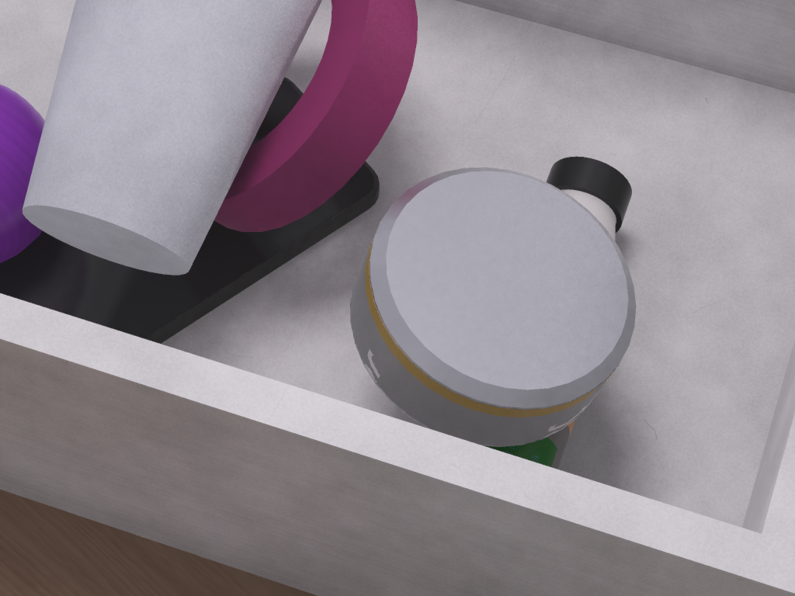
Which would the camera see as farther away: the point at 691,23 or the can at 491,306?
The point at 691,23.
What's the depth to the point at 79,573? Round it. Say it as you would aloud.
Sixty-one centimetres.
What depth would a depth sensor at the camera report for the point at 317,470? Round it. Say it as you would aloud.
Fifty-two centimetres.
